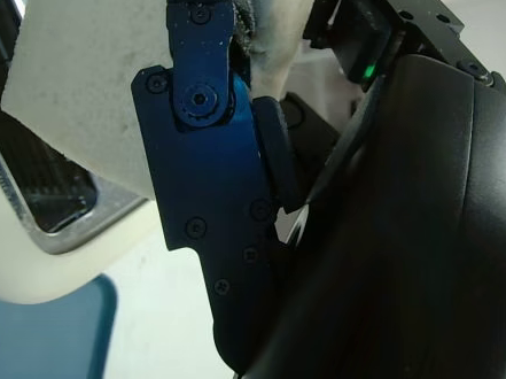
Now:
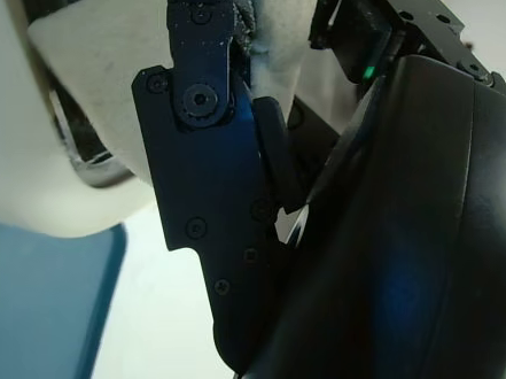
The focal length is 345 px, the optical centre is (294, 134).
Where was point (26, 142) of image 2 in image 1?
out of view
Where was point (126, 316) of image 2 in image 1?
[124, 374]
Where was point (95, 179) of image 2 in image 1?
[58, 246]
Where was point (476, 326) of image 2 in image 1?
on the gripper
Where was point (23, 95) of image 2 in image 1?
out of view
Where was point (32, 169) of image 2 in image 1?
out of view
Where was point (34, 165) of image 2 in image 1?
out of view
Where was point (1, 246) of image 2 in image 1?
out of view
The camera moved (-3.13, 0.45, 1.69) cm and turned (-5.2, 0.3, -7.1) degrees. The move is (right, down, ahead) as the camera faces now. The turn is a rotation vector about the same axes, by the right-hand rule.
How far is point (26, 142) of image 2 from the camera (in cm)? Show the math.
Same point in image 1: out of view, so can't triangulate
Depth by eye ~ 11.6 cm
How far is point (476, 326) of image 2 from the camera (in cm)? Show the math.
Same point in image 1: it moves with the camera, so can't triangulate
Depth by eye ~ 5.6 cm
